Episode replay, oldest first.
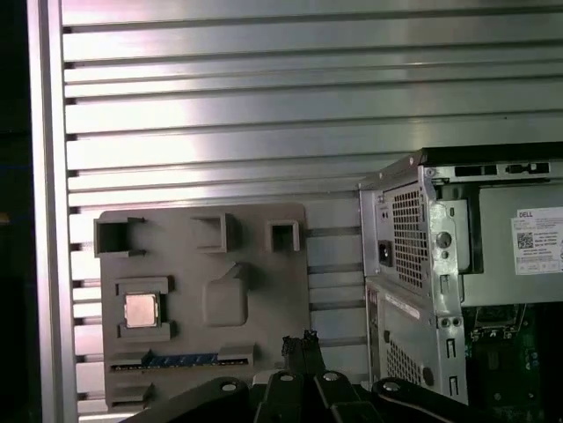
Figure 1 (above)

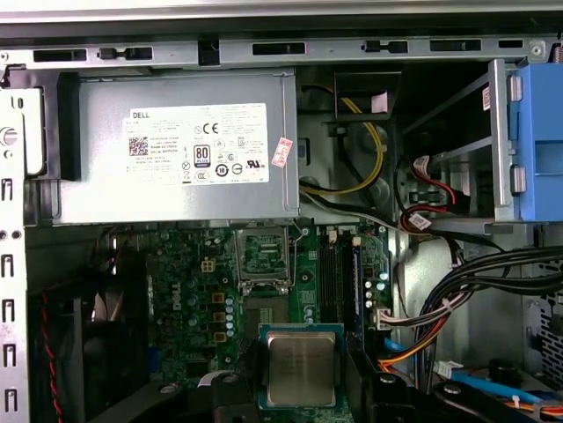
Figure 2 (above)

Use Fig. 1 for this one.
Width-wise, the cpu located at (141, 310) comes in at 3.5 cm.
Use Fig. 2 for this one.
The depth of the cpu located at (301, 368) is 14.9 cm.
